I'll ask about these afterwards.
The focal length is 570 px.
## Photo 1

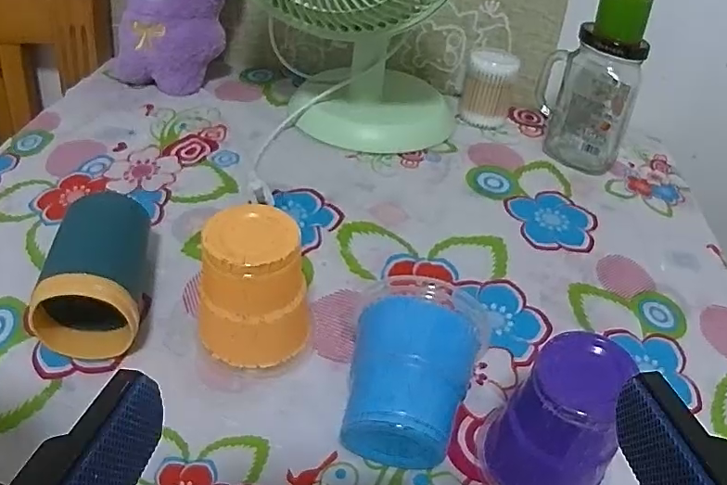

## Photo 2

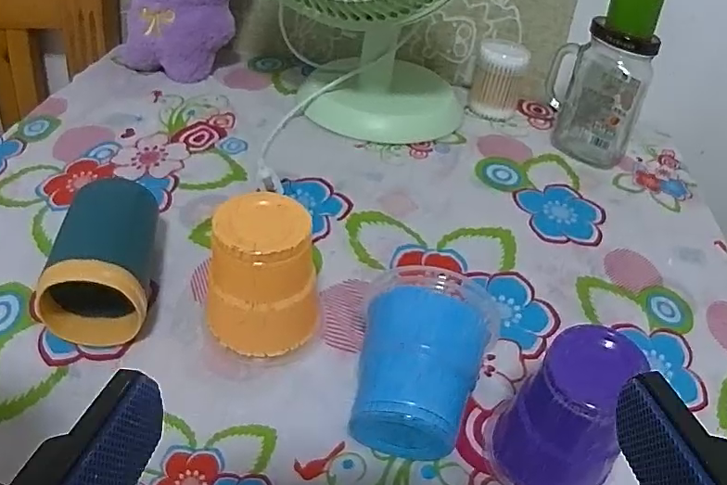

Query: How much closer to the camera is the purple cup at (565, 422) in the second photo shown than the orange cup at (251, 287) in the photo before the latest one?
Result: 4.9 centimeters
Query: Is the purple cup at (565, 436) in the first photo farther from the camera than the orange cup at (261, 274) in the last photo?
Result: no
